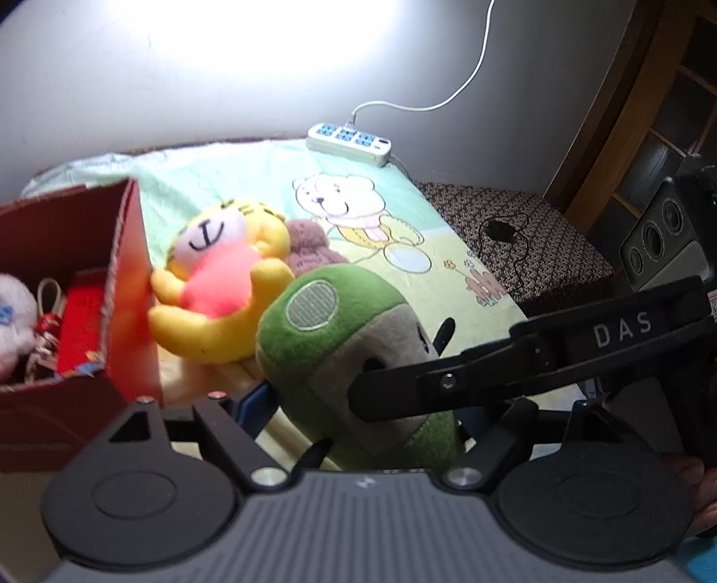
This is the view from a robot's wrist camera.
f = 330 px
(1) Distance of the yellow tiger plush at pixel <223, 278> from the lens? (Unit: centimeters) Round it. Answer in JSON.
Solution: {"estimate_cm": 24}
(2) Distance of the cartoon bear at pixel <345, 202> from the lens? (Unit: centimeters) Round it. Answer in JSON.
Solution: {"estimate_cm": 50}
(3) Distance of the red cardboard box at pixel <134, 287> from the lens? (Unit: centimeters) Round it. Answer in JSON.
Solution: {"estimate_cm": 20}
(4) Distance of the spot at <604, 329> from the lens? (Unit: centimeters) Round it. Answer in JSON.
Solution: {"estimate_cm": 7}
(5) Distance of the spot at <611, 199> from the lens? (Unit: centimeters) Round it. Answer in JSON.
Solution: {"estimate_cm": 109}
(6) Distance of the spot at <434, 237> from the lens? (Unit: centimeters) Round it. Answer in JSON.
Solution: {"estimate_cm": 50}
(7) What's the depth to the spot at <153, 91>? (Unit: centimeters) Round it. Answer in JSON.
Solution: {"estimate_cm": 44}
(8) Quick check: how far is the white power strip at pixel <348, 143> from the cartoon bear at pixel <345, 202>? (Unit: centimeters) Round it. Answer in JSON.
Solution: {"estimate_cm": 18}
